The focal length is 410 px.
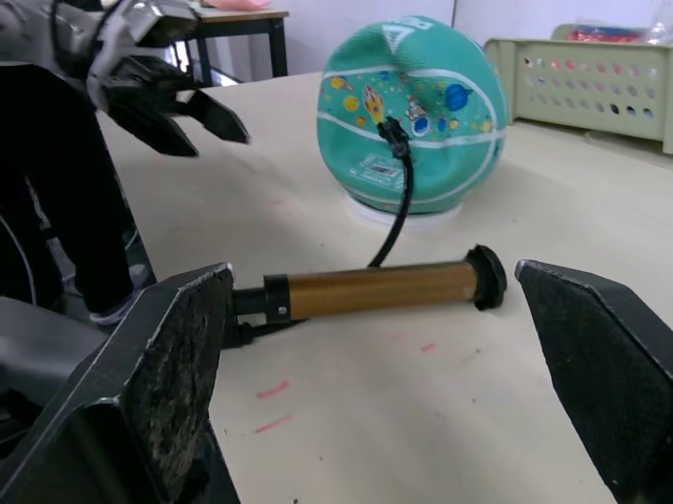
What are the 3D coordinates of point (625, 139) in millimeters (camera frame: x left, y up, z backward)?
(-375, 144, -528)

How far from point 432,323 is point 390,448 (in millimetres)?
94

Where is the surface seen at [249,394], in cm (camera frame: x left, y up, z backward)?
(4.9, -8.2, -23.4)

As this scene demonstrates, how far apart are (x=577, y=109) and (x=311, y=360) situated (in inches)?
19.80

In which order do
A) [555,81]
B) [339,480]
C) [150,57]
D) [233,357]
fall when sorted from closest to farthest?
[339,480]
[233,357]
[150,57]
[555,81]

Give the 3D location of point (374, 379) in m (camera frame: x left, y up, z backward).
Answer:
(-0.022, -0.076, -0.241)

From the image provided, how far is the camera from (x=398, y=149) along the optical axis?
1.065ft

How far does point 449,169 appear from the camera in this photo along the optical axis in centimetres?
31.4

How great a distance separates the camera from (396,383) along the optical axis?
0.781 feet

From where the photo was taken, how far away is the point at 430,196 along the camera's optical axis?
1.074 ft

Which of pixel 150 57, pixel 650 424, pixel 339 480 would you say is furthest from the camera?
pixel 150 57

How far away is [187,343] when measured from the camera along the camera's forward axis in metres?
0.073

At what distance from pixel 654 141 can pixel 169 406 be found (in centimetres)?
63.9

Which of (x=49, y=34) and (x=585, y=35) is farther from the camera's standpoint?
(x=585, y=35)

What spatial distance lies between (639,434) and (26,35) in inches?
18.20

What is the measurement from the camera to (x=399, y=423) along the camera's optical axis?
0.712ft

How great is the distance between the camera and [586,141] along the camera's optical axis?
1.766ft

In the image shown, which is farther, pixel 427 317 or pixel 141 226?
pixel 141 226

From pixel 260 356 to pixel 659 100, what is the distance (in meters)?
0.529

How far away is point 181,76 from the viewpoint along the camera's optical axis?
0.352m

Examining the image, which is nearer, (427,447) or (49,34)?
(427,447)

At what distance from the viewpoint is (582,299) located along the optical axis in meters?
0.076

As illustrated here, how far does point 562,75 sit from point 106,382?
62.5 centimetres
